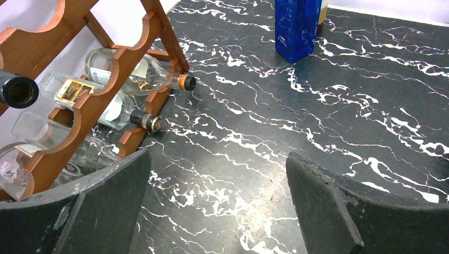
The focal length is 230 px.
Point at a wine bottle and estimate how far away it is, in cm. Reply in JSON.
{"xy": [19, 93], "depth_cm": 19.8}
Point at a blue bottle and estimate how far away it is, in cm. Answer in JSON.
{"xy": [296, 12], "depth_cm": 38.2}
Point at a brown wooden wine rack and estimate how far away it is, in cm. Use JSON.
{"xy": [39, 44], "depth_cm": 25.3}
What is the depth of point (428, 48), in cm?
42.0
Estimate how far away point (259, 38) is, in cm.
52.6
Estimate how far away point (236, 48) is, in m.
0.526
